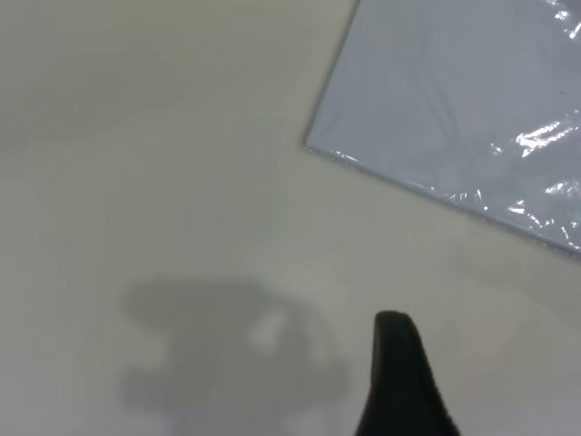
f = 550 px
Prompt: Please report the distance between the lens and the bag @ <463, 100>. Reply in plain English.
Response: Maybe 455 mm.

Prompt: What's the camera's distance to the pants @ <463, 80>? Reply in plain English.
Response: This photo doesn't show any pants.

